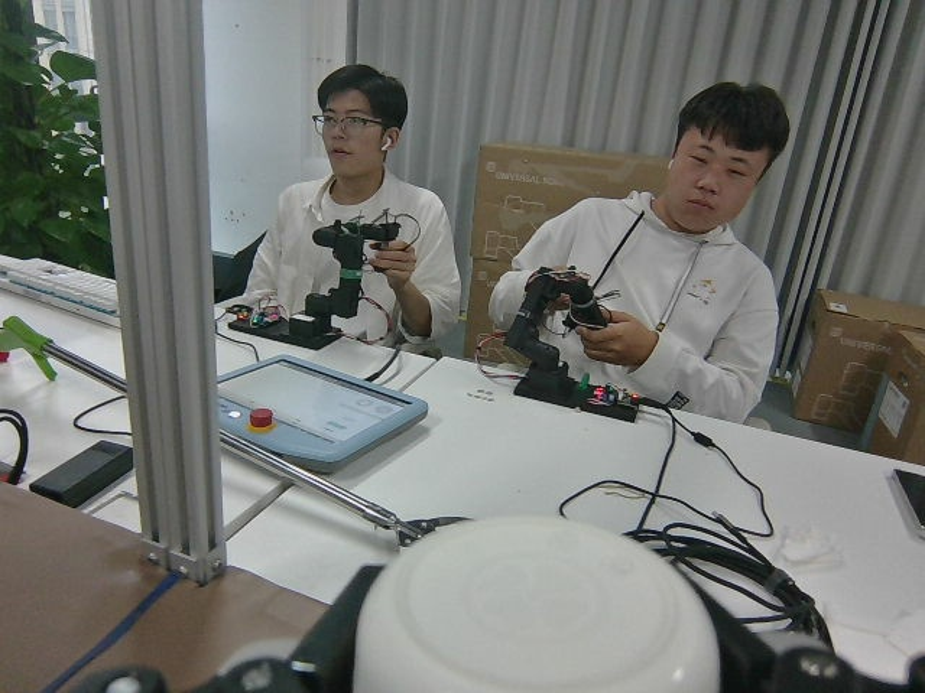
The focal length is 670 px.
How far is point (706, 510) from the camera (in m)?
0.838
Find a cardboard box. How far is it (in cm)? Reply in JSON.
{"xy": [843, 357], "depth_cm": 263.0}
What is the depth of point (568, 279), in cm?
116.3
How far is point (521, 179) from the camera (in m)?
2.806
